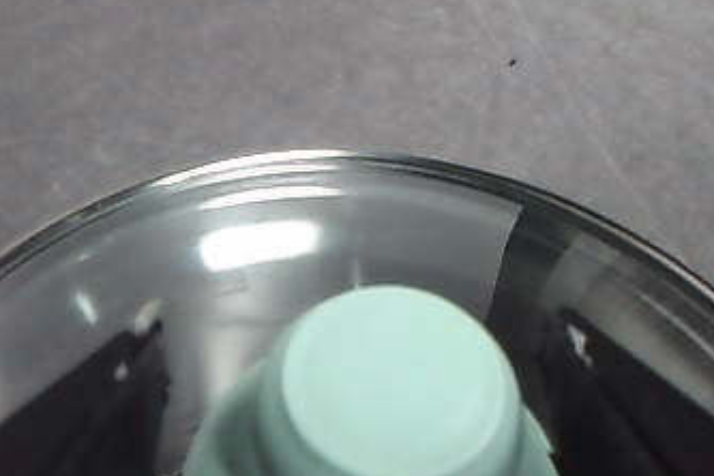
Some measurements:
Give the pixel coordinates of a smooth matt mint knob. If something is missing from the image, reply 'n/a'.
(382,451)
